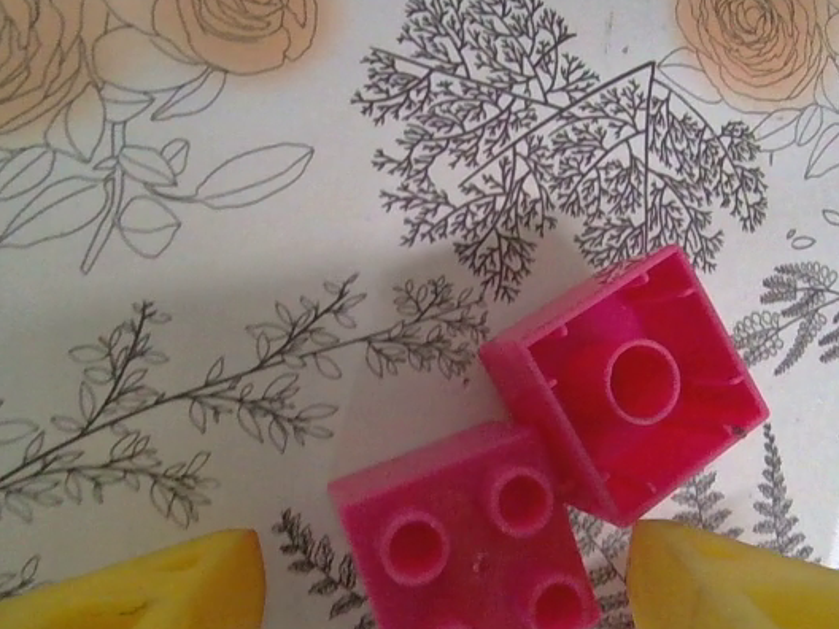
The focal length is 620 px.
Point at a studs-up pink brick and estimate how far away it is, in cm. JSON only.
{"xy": [469, 575], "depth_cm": 8.5}
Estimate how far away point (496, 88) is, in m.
0.115
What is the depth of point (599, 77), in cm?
12.1
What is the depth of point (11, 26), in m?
0.095
